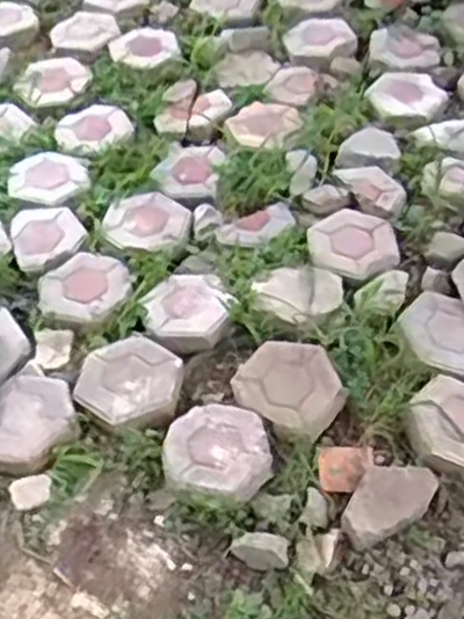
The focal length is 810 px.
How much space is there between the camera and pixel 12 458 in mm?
1542

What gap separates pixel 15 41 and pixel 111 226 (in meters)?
0.840

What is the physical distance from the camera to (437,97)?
227.6 cm

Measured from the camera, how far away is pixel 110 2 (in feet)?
8.042

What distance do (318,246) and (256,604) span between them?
84.2 cm

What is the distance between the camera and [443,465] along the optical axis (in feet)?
5.040

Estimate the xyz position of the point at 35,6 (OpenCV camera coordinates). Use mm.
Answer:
(-576, -891, 2460)

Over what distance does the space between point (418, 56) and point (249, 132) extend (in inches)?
23.91

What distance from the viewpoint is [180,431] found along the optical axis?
153.6 centimetres

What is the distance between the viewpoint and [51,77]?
2.214 m

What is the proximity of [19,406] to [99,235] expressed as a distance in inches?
18.83

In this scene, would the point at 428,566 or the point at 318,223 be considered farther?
the point at 318,223

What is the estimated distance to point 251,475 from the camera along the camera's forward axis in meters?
1.468

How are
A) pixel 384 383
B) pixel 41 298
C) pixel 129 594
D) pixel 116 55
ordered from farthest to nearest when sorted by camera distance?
pixel 116 55 > pixel 41 298 > pixel 384 383 > pixel 129 594

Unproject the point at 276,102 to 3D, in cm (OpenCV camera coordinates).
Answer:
(11.8, -54.0, 214.1)

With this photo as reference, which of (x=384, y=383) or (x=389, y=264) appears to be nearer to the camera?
(x=384, y=383)

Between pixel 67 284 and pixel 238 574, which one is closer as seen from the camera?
pixel 238 574

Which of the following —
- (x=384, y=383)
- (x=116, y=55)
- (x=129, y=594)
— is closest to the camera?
(x=129, y=594)

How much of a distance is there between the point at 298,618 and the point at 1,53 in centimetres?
168.2

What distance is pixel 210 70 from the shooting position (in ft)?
7.243

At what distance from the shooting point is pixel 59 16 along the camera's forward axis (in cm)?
243.7

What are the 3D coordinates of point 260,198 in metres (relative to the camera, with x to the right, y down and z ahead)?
(0.070, -0.267, 1.974)

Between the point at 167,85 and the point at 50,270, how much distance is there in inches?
26.18
